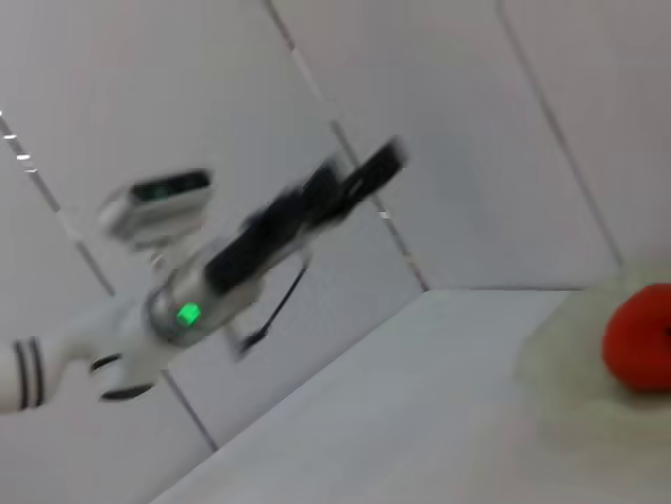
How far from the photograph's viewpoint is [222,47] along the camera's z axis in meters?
0.915

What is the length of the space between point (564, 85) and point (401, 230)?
1.443 feet

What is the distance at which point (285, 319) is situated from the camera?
3.116 ft

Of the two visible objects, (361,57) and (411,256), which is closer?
(361,57)

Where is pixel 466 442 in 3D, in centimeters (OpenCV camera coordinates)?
(11.1, 17.1, 57.6)

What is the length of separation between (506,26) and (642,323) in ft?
1.054

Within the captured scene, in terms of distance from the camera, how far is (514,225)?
0.794 meters

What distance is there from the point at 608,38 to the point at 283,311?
57.8 cm

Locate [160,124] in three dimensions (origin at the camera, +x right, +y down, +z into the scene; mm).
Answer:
(-252, -178, 884)

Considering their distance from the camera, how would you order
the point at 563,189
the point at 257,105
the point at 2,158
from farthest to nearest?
the point at 257,105, the point at 2,158, the point at 563,189

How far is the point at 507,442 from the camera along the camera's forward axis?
541 millimetres

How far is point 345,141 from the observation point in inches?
38.49

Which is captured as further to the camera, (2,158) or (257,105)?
(257,105)

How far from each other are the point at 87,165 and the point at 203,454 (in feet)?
1.409

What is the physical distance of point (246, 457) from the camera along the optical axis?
82.1cm

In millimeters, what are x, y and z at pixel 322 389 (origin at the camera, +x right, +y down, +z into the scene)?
(-28, 190, 890)

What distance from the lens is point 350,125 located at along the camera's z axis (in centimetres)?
98.2

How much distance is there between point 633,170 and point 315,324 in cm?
51.8

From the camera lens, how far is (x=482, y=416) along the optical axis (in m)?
0.601

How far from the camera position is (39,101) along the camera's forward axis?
0.832 metres

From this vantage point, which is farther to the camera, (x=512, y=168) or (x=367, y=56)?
(x=367, y=56)

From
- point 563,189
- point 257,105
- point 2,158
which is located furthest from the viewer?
point 257,105

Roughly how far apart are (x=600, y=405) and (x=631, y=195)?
230mm
